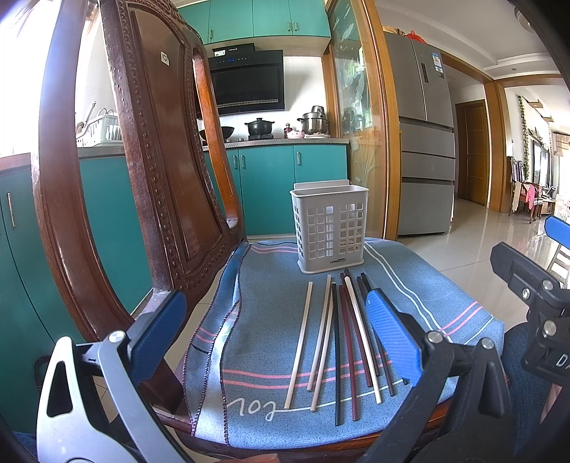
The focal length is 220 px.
pixel (169, 146) or the blue striped cloth at (271, 321) nearer camera: pixel (169, 146)
pixel (319, 234) or pixel (386, 323) farther away: pixel (319, 234)
pixel (437, 156) ↔ the white perforated utensil holder at (330, 228) distance (metres): 1.754
